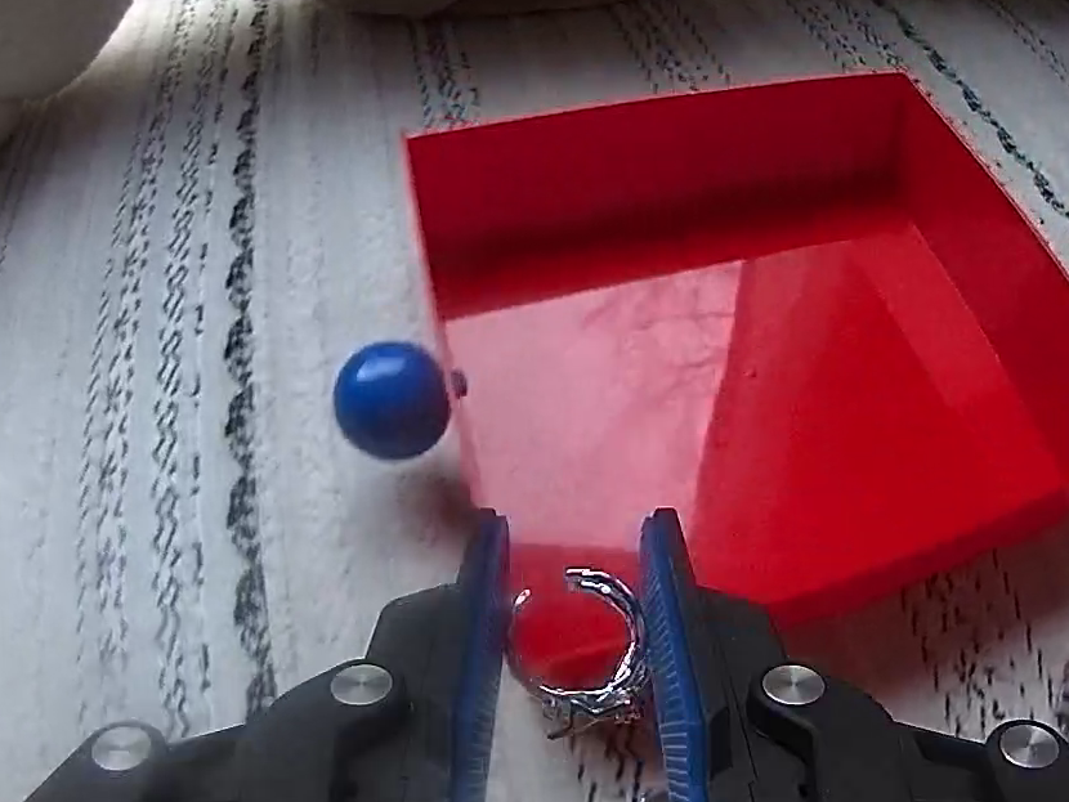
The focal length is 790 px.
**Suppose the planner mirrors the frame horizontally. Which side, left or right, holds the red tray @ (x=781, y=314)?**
left

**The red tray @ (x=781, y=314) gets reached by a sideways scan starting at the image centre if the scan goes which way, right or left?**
right

